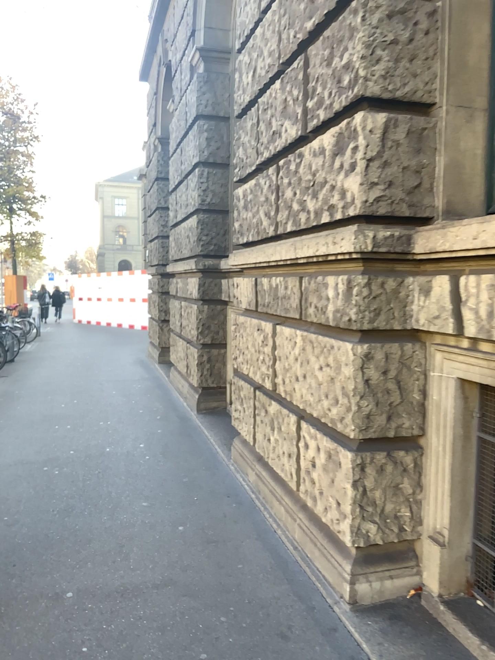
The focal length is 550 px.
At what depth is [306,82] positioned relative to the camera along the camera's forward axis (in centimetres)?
296

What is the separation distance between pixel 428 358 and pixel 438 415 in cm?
26

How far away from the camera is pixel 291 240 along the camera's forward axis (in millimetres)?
3186

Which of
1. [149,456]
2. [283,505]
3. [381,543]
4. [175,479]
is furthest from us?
[149,456]

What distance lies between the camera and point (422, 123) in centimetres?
248

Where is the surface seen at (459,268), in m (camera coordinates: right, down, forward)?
(0.89, -0.23, 2.30)

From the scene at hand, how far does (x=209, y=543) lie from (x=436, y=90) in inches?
106

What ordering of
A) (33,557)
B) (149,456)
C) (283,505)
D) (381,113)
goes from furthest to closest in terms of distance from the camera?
(149,456), (283,505), (33,557), (381,113)

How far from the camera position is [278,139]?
11.2 ft

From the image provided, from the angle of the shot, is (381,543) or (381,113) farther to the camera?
(381,543)

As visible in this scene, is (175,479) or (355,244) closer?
(355,244)

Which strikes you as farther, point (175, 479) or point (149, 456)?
point (149, 456)

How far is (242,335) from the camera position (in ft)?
14.2

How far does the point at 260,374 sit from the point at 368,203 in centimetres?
167

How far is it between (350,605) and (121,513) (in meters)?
1.75

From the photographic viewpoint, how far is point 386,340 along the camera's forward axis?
2572 mm

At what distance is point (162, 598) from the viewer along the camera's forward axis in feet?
8.91

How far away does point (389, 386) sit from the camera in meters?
2.56

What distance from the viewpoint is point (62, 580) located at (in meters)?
2.88

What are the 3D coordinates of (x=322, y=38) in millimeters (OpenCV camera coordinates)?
(381, -1428, 2770)

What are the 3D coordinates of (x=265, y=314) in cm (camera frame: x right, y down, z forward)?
(13, -6, 374)

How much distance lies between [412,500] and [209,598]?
1.10 metres

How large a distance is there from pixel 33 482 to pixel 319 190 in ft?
10.3
